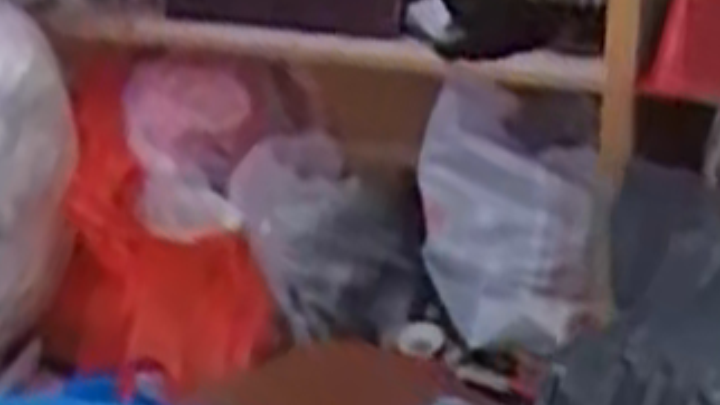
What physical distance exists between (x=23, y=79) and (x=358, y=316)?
493 mm

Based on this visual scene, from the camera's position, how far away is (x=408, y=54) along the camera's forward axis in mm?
2105

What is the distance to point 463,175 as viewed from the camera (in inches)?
84.12

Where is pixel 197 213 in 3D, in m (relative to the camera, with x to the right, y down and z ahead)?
(-0.216, 0.016, 2.148)

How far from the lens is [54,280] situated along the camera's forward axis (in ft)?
6.90

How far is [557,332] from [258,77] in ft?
1.78

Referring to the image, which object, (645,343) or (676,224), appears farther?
(676,224)

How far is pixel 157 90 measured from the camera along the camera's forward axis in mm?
2328

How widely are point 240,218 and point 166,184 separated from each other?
0.351 feet

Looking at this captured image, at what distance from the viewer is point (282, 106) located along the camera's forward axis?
2394mm

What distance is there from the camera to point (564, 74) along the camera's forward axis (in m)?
2.33

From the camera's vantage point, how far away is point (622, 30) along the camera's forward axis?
7.232 feet

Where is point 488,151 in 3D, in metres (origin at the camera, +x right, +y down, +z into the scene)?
(0.174, -0.070, 2.128)

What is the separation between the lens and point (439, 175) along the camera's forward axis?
2.15m

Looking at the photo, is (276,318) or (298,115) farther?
(298,115)

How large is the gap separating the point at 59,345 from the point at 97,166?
0.909ft

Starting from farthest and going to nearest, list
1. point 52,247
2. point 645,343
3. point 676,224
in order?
1. point 52,247
2. point 676,224
3. point 645,343

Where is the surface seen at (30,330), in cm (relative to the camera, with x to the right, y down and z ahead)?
(-44.1, 17.2, 215.9)

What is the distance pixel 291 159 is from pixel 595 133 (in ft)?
1.69

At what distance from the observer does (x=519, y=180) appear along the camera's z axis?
2.09m

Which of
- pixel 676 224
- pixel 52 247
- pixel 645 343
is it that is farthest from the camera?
pixel 52 247

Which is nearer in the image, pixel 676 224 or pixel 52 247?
pixel 676 224
